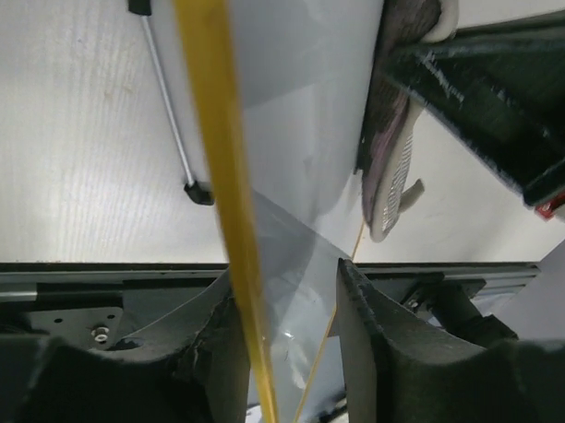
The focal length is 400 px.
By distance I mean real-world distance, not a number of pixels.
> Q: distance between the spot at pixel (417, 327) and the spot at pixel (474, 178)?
Approximately 39.7 centimeters
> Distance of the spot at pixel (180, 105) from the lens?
Approximately 24.3 centimeters
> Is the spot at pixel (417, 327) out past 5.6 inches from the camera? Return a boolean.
False
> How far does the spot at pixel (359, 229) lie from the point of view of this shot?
Approximately 40.1 centimeters
